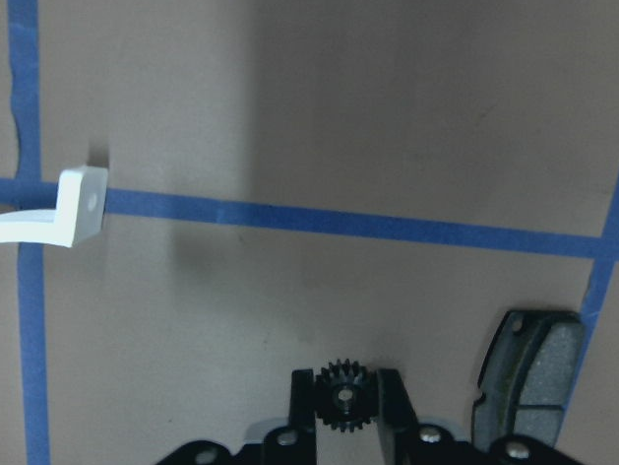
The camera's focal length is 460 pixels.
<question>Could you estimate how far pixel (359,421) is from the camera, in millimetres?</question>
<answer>Maybe 131 millimetres.</answer>
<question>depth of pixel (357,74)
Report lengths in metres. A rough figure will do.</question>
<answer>The camera is 0.17 metres from pixel (357,74).</answer>
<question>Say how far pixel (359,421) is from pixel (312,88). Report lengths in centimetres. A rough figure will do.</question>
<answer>Around 12 centimetres, point to point.</answer>
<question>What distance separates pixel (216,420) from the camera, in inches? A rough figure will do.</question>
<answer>It's roughly 8 inches from the lens.</answer>
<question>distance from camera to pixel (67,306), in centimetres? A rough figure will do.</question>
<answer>I'd say 19 centimetres.</answer>
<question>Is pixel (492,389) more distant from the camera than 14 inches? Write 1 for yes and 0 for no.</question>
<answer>0</answer>
